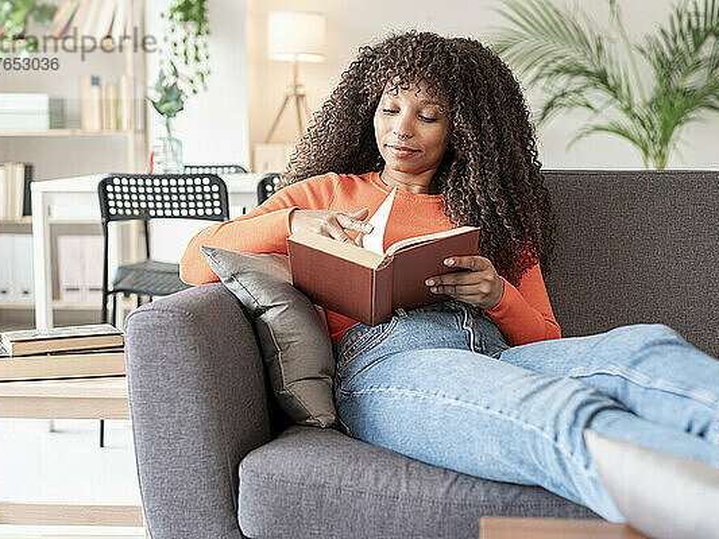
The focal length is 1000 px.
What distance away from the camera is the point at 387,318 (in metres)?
1.71

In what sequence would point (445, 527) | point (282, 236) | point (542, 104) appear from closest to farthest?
point (445, 527)
point (282, 236)
point (542, 104)

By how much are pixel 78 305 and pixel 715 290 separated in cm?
335

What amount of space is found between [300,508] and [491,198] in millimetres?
757

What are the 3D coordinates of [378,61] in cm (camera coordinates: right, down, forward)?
(4, -42, 201)

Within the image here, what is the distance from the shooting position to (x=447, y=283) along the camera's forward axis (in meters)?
1.72

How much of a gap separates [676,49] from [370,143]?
2764 millimetres

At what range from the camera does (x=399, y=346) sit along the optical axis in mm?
1692

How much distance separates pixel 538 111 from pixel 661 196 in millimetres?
2590

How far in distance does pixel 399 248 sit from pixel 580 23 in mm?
3376

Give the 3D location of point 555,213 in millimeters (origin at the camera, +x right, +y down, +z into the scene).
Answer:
(400, -115, 2048)

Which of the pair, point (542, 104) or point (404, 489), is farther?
point (542, 104)

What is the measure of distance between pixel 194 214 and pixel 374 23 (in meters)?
2.12

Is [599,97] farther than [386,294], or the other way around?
[599,97]

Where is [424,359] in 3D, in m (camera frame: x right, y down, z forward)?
(0.10, 0.14, 1.60)

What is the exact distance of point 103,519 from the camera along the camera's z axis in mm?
2128

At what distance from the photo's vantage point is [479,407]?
145 cm

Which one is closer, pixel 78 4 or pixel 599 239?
pixel 599 239

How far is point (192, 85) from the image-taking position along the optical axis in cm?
454

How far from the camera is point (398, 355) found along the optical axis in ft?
5.44

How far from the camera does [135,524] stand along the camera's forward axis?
212 centimetres

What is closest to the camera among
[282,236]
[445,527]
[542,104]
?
[445,527]

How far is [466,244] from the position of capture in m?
1.69
